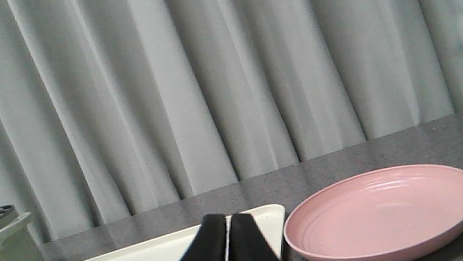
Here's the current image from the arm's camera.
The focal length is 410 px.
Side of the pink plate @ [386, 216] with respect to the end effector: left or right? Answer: Right
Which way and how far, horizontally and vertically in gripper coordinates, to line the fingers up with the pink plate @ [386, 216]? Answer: Right 0.173 m, then down 0.169 m
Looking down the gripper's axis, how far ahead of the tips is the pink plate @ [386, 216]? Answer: 0.288 m
